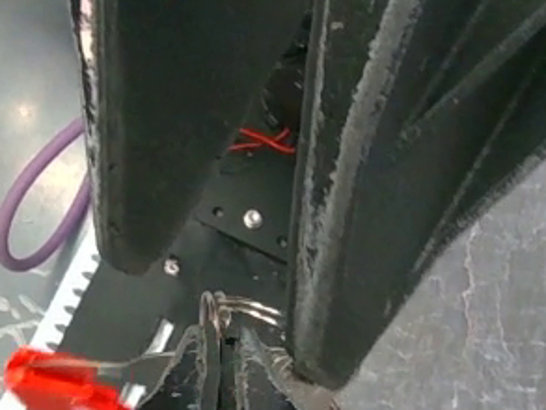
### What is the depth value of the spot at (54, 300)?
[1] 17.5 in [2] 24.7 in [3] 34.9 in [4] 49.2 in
1

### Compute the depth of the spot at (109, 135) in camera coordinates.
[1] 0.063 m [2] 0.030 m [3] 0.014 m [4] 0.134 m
4

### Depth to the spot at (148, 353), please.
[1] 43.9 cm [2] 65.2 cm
1

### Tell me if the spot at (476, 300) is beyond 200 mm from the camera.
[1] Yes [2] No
1

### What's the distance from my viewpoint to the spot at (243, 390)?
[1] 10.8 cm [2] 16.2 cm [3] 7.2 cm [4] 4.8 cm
1

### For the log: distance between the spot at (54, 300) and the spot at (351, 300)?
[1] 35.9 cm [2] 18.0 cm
1

